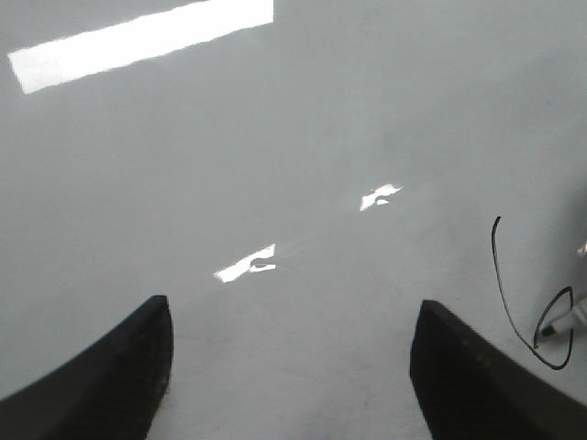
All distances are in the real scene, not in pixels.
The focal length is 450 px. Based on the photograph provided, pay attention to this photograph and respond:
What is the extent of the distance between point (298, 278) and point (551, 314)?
0.171m

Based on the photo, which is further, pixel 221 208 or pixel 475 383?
pixel 221 208

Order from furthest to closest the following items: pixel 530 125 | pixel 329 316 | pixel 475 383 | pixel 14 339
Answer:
pixel 530 125, pixel 329 316, pixel 14 339, pixel 475 383

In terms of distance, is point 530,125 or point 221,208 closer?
point 221,208

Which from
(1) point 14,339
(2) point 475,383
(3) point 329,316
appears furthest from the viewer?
(3) point 329,316

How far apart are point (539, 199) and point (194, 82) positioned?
0.729 ft

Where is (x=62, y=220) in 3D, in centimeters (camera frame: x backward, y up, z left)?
(-18.3, -0.8, 9.3)

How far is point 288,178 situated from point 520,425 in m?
0.166

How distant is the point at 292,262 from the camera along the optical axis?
8.62 inches

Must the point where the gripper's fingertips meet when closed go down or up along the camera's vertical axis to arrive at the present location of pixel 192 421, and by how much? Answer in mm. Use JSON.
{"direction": "down", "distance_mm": 59}

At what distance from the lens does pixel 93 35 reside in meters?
0.198

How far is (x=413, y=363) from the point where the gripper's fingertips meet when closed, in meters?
0.032

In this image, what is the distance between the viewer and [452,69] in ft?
0.903

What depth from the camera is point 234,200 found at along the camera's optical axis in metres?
0.211

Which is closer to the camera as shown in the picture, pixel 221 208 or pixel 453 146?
pixel 221 208

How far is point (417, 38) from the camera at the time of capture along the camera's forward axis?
268mm

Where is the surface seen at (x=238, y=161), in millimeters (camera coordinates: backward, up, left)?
(-215, 19, 26)

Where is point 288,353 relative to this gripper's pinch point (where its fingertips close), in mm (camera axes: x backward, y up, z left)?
(-95, -38, 2)

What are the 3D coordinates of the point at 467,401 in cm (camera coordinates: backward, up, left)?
(-8.6, -3.8, -3.3)

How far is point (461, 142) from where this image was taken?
0.272 metres

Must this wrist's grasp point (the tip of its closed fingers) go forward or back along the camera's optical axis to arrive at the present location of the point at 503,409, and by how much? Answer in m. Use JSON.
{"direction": "back", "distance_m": 0.043}

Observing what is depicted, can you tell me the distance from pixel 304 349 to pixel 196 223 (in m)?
0.079

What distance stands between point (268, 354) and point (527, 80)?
23.9 centimetres

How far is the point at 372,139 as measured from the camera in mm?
247

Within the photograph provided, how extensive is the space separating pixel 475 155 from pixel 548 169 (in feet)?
0.190

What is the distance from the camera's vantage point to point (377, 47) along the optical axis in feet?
0.840

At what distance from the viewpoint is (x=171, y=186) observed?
0.201 meters
